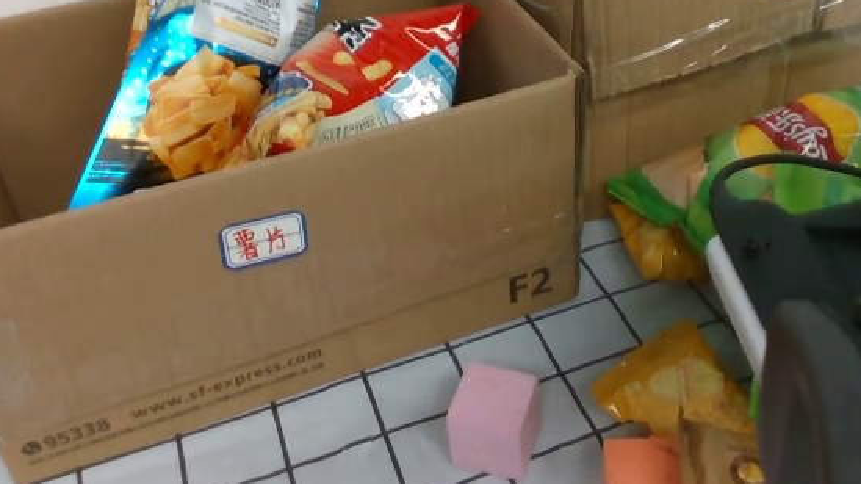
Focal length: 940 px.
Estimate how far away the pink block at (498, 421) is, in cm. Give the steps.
Physical size ≈ 4.5 cm
Edge pixels: (448, 411), (538, 430)
Apparent size = √((538 - 448)² + (430 - 411)²) = 92 px
Distance from the camera = focal length × physical size / apparent size = 940 × 4.5 / 92 = 46.0 cm
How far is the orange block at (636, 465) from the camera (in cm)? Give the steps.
Physical size ≈ 3.2 cm
Edge pixels: (605, 465), (680, 465)
Apparent size = 680 - 605 = 75 px
Distance from the camera = focal length × physical size / apparent size = 940 × 3.2 / 75 = 40.1 cm
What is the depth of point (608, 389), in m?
0.461
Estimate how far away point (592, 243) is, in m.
0.577
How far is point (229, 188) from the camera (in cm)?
41.1
